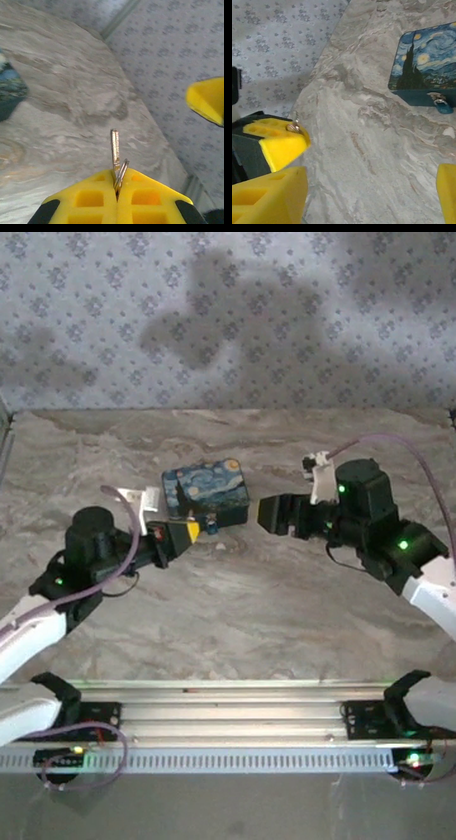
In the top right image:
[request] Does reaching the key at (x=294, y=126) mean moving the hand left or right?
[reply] Going by the photo, left.
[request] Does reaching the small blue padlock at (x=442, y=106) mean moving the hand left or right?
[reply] Going by the photo, right.
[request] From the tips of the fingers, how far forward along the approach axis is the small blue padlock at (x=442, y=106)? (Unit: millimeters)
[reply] The small blue padlock at (x=442, y=106): 244 millimeters.
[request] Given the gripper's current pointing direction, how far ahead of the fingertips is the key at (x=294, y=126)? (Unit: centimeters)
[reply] About 8.4 centimeters along the axis.
